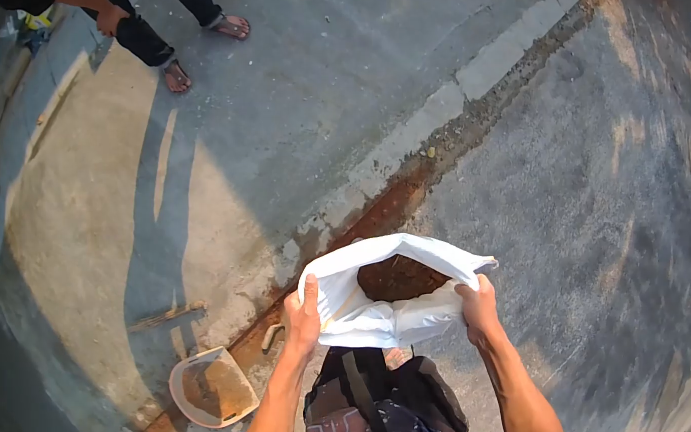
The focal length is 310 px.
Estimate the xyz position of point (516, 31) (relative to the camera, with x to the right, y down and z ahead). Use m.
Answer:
(0.863, -0.945, 1.186)

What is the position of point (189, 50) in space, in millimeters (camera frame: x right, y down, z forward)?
(-756, -766, 1168)

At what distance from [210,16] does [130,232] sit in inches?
41.33

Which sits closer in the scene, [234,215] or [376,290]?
[376,290]

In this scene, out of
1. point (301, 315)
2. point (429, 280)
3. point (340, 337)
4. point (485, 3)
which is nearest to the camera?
point (301, 315)

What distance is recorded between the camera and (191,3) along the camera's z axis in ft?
3.034

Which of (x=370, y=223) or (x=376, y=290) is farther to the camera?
(x=370, y=223)

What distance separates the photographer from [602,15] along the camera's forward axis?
3.741ft

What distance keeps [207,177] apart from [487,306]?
118.0 cm

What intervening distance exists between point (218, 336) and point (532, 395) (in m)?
1.347

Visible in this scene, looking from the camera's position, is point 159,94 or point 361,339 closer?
point 361,339

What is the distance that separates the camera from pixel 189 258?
48.72 inches

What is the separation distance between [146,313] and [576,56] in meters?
2.668

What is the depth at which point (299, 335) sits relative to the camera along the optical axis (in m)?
0.413

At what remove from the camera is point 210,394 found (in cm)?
130.3

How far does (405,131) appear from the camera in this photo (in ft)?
4.083

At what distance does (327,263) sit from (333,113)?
901 millimetres

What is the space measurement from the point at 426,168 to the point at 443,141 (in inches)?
5.46

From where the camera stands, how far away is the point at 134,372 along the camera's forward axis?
4.151 feet

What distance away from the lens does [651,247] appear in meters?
1.242

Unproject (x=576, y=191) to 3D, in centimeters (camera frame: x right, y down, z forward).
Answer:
(117.3, -12.0, 124.5)

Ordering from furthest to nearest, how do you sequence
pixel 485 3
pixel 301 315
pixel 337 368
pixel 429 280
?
pixel 485 3
pixel 429 280
pixel 337 368
pixel 301 315

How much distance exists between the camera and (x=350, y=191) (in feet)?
4.128
